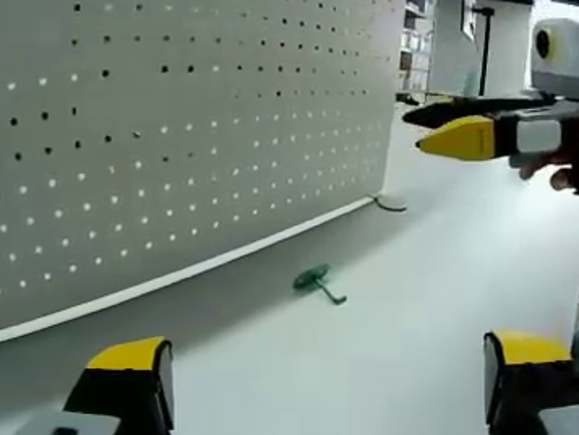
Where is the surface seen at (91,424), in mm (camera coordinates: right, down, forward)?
(-46, 48, 59)

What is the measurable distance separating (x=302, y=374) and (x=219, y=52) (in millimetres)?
279

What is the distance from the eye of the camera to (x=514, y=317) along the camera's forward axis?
0.292 meters

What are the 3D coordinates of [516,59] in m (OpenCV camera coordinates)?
(3.304, -2.264, 3.822)

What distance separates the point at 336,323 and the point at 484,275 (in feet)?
0.665

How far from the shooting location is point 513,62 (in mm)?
3865

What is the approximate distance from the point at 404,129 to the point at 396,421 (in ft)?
3.700

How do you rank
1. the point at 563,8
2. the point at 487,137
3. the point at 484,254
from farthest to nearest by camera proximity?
the point at 563,8 > the point at 484,254 > the point at 487,137

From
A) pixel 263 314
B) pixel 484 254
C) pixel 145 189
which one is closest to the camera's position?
pixel 145 189

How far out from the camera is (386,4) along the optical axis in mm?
405

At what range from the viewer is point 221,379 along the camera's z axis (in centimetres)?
23.8

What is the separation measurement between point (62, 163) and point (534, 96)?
0.389 m

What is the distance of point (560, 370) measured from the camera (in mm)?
68

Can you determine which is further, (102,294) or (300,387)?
(102,294)

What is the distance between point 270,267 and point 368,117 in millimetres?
258

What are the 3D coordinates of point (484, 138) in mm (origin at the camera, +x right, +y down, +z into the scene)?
(119, -47, 183)

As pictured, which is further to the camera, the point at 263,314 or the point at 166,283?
the point at 166,283

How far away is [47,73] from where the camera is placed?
0.187 metres

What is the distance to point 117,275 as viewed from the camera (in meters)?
0.291

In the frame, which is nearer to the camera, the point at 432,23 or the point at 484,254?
the point at 484,254

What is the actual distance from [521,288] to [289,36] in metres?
0.390

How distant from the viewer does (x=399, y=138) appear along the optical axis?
1014 mm

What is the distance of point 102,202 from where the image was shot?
259 mm
